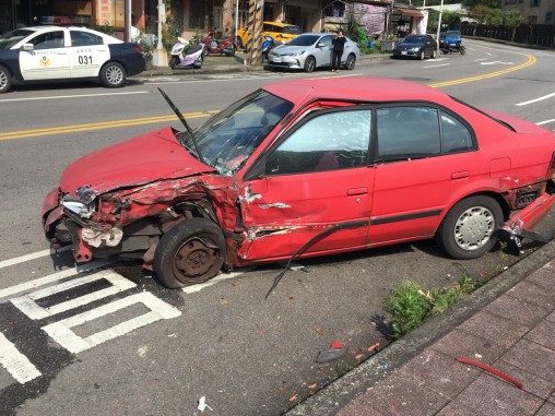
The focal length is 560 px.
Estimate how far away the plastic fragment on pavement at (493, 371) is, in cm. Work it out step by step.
Opposite edges: (457, 357), (522, 385)
Real span ~ 41.8 cm
Span in pixels = sqrt((522 - 457)**2 + (385 - 357)**2) = 71 px
Depth = focal length * real span / span in pixels = 560 * 41.8 / 71 = 329.7 cm
